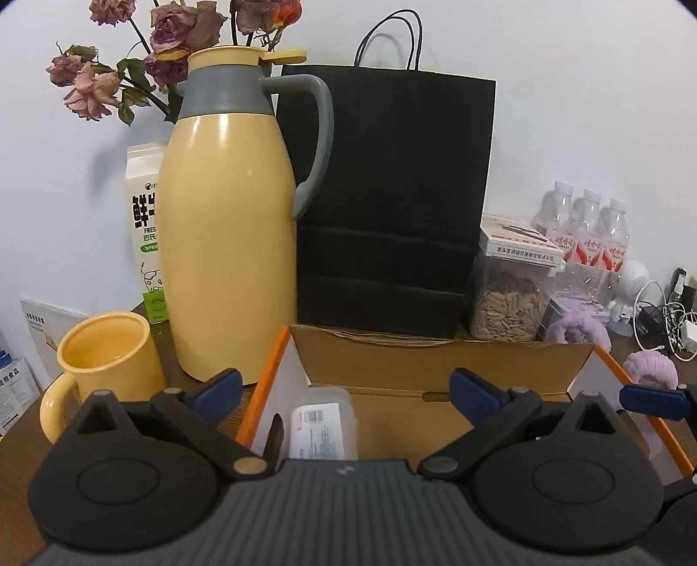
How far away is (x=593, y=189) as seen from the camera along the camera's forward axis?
1.367ft

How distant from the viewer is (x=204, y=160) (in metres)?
0.225

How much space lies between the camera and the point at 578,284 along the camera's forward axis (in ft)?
1.425

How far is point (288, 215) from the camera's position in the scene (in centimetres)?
27.7

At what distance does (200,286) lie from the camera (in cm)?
25.9

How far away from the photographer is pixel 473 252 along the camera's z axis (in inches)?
14.55

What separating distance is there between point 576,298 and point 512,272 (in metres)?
0.168

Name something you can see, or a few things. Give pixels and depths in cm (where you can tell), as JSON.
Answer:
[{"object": "clear plastic container", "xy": [323, 429]}, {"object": "black paper bag", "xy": [392, 196], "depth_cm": 36.7}, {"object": "yellow mug", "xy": [105, 362]}, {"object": "seed jar", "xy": [508, 309], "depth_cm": 38.3}, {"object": "tall yellow thermos jug", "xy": [227, 218], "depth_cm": 24.1}, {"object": "milk carton", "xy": [146, 227], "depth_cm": 33.7}]

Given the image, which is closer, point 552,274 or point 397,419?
point 397,419

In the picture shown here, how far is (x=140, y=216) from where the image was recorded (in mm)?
329

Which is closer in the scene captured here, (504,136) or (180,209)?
(180,209)

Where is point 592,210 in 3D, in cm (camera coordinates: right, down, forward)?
(40.2, -13.1, 40.8)

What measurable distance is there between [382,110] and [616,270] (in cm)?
46.1

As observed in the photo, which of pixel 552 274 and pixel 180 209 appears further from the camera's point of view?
pixel 552 274

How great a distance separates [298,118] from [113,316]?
301 mm

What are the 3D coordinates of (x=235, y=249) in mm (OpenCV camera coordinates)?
(-91, -34, 254)

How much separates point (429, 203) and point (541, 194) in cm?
23.6

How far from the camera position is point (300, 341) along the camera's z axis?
28.7 cm
